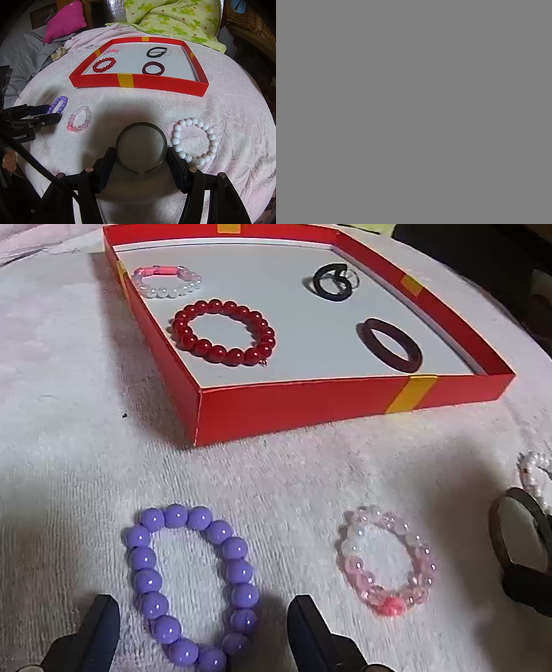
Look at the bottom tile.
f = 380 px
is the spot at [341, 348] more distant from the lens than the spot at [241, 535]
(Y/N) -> Y
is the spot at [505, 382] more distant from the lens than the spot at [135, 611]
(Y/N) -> Y
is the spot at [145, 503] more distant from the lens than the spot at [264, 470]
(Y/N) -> N
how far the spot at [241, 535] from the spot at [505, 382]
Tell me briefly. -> Taking depth into account, the spot at [241, 535] and the spot at [505, 382] are 9.7 in apart.
